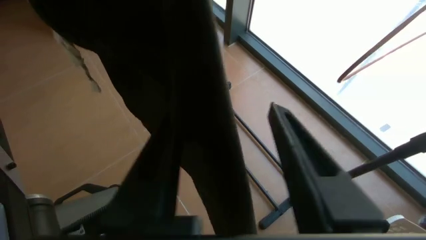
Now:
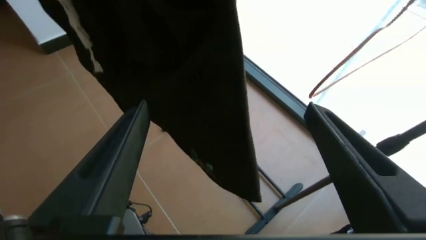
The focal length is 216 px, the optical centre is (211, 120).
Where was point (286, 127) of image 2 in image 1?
[305, 117]
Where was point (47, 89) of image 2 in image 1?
[68, 74]
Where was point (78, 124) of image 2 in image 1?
[97, 109]
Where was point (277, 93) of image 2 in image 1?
[297, 82]
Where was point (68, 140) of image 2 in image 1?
[88, 124]
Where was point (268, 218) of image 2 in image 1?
[282, 210]
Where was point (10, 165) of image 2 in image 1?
[36, 146]
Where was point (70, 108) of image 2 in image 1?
[89, 93]
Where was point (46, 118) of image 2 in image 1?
[67, 102]
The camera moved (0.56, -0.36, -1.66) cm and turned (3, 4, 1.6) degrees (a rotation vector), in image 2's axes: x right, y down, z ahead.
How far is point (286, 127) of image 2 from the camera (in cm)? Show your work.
In image 1: (305, 117)
Lens distortion: small
Without the rotation = (305, 117) rotated by (-3, -4, -1.6) degrees = (288, 126)
Parallax in x = 288 - 286 = 2 px, too small to triangulate
Depth ≈ 130.5 cm
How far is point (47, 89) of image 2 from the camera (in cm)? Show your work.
In image 1: (68, 74)
Lens distortion: small
Without the rotation = (68, 74) rotated by (-3, -4, -1.6) degrees = (46, 88)
Parallax in x = 46 - 47 = -1 px, too small to triangulate
Depth ≈ 142.5 cm
